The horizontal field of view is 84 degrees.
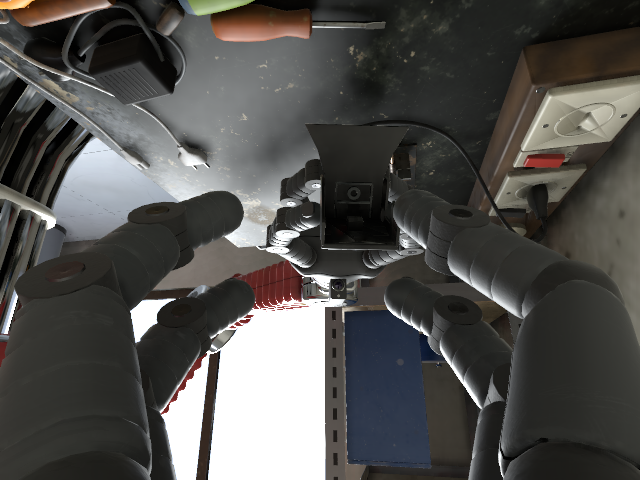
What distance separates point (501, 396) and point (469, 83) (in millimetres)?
349

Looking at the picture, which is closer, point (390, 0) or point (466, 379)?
point (466, 379)

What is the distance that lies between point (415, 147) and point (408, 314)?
363mm

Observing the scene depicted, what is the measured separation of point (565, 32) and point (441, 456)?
136.6cm

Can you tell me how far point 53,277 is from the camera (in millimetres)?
72

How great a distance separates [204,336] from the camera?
12.4 centimetres

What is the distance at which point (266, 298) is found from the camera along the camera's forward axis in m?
0.506

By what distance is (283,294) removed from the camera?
0.472m

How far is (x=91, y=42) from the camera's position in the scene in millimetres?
309

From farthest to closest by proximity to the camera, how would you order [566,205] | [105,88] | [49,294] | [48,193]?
[48,193] > [566,205] > [105,88] > [49,294]

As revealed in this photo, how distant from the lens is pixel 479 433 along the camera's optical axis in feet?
0.290

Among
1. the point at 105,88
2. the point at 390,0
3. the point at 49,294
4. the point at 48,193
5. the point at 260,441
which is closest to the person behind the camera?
the point at 49,294

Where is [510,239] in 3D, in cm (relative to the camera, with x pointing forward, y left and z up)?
(8.8, -4.7, 0.0)

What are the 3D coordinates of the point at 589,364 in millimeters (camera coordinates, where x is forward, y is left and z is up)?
(52, -39, -18)

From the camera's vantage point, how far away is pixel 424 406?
0.710 m

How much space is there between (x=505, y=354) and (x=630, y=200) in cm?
39.0

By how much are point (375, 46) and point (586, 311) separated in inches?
12.49

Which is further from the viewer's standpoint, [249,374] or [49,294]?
[249,374]

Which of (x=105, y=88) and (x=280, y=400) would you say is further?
(x=280, y=400)

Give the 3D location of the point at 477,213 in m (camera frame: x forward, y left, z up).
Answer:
(0.104, -0.046, 0.008)

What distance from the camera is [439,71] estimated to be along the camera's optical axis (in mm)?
346

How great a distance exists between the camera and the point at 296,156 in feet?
1.572

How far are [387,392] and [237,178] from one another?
522 millimetres
